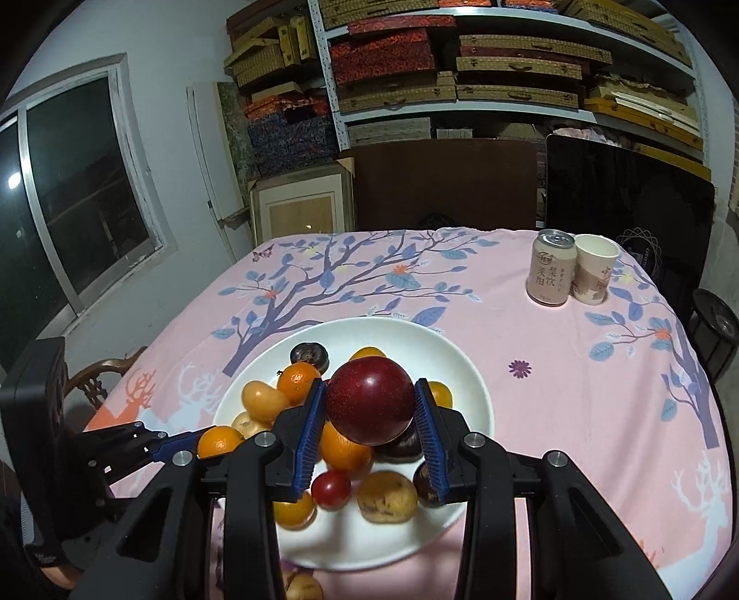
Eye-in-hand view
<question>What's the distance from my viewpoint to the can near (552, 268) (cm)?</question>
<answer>30.3 centimetres</answer>
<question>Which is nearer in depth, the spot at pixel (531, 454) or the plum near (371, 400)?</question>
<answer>the plum near (371, 400)</answer>
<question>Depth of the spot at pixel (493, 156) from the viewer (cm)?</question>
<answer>96.3 centimetres</answer>
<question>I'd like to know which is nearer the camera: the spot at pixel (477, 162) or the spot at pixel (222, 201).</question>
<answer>the spot at pixel (477, 162)</answer>
